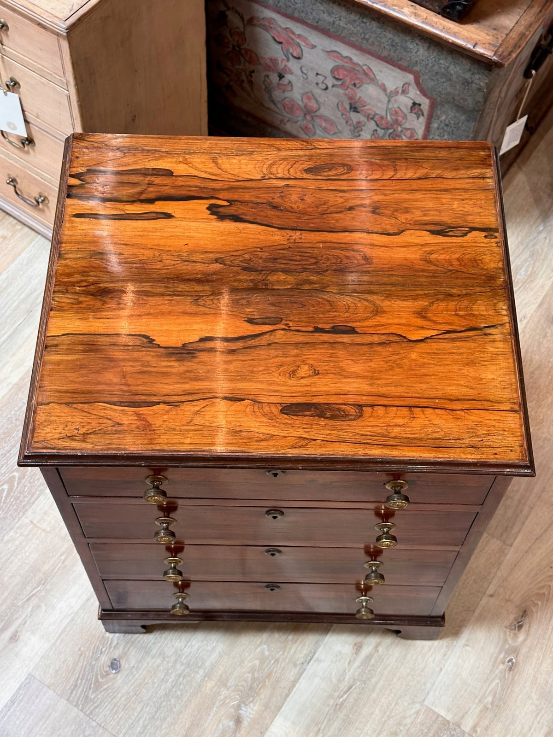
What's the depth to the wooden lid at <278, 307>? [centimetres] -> 159.1cm
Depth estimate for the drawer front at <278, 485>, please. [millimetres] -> 1581mm
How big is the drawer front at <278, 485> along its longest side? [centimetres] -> 52.6cm
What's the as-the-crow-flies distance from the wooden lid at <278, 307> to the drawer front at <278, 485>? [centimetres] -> 22.2cm
